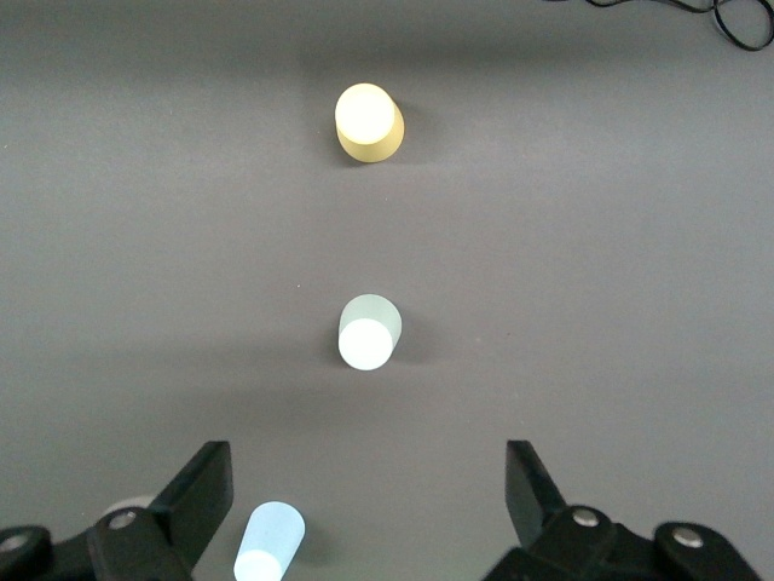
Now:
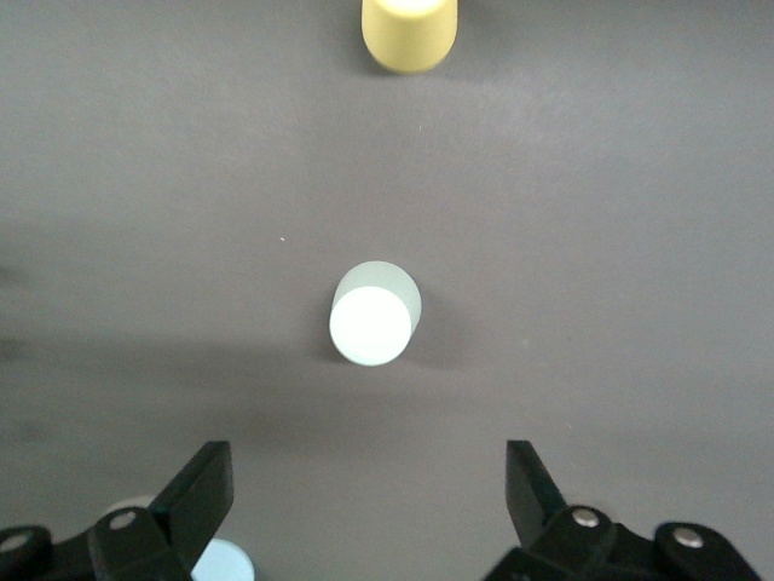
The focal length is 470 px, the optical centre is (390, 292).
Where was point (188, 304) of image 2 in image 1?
[236, 338]
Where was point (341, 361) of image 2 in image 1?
[345, 367]
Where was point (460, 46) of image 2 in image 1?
[406, 141]
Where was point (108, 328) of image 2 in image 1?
[181, 361]
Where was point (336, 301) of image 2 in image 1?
[341, 331]
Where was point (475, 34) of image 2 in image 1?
[418, 130]
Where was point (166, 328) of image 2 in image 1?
[222, 356]
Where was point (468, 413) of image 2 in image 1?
[444, 394]
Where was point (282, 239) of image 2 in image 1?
[298, 286]
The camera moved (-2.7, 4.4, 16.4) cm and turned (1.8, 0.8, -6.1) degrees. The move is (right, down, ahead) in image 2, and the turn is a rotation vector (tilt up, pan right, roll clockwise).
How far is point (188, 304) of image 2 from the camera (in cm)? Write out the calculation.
Match in image 1: (236, 338)
Lens distortion: small
Corrected for the turn = (236, 338) rotated by (-1.8, -0.8, 6.1) degrees = (223, 336)
Disparity in x = 223 - 188 = 35 px
Pixels from centre = 223 - 390 = -167 px
Depth = (focal length * move right - pixels from centre * move ahead) / disparity = (470 * (-2.7) - (-167) * 16.4) / 35 = (-1269 - (-2738.8)) / 35 = 1469.8 / 35 = 42.0 cm
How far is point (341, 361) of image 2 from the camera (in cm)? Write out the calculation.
Match in image 1: (345, 367)
Lens distortion: small
Corrected for the turn = (345, 367) rotated by (-1.8, -0.8, 6.1) degrees = (330, 377)
Disparity in y = 377 - 361 = 16 px
Pixels from centre = 377 - 292 = 85 px
Depth = (focal length * move down - pixels from centre * move ahead) / disparity = (470 * 4.4 - 85 * 16.4) / 16 = (2068 - 1394) / 16 = 674 / 16 = 42.1 cm
